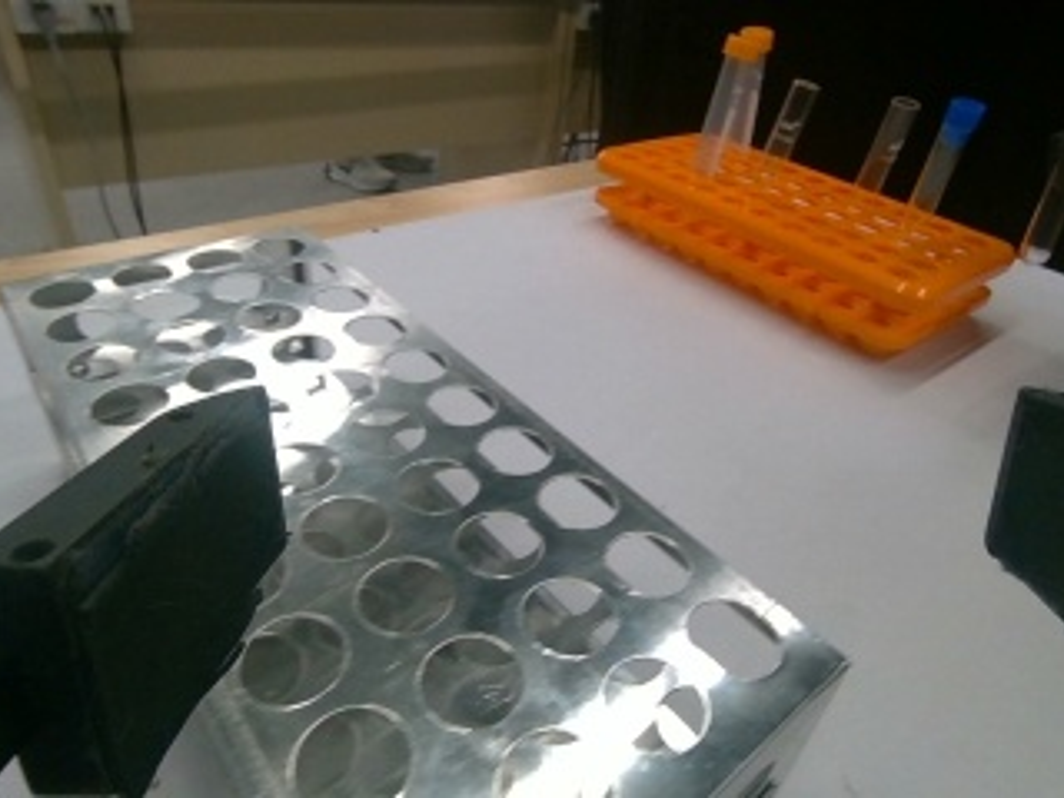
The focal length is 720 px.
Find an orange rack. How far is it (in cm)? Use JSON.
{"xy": [869, 267], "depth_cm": 37.6}
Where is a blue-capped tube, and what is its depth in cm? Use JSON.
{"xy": [965, 108], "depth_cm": 35.5}
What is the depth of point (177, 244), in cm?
46.3
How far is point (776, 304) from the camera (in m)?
0.43
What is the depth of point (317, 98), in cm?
152.2
